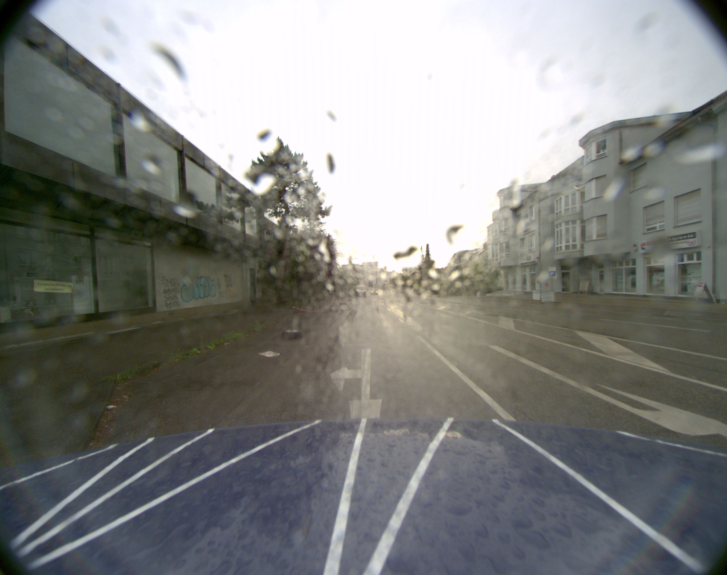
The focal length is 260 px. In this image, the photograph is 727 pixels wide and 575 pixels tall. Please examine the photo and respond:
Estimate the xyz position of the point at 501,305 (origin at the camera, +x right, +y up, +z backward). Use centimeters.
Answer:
(1060, -113, -1973)

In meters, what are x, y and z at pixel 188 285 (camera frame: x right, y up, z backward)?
(-8.22, 0.24, -11.88)

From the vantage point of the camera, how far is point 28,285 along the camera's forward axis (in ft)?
23.7

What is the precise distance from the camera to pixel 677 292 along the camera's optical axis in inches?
580

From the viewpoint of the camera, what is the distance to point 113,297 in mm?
10078

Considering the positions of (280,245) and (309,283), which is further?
(309,283)

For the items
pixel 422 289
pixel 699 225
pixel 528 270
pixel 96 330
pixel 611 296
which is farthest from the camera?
pixel 422 289

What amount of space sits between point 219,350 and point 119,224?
16.3ft

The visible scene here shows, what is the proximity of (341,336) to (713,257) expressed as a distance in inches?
735

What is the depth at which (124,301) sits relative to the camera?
1050cm

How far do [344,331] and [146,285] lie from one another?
7.86 m

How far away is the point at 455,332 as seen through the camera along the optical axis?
9.10 metres

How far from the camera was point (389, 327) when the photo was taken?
10563 mm

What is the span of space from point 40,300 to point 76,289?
38.3 inches

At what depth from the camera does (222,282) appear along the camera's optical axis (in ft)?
48.4

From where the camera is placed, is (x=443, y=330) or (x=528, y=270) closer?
(x=443, y=330)

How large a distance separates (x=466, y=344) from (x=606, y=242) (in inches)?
733

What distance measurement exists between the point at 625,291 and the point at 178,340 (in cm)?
2657

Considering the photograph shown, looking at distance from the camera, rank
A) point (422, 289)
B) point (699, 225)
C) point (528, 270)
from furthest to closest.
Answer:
1. point (422, 289)
2. point (528, 270)
3. point (699, 225)

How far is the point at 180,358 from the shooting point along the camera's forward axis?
5.81 metres

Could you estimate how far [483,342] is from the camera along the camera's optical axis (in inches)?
288

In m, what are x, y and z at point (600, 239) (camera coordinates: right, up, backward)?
(16.99, 3.66, -18.39)

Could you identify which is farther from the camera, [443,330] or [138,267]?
[138,267]
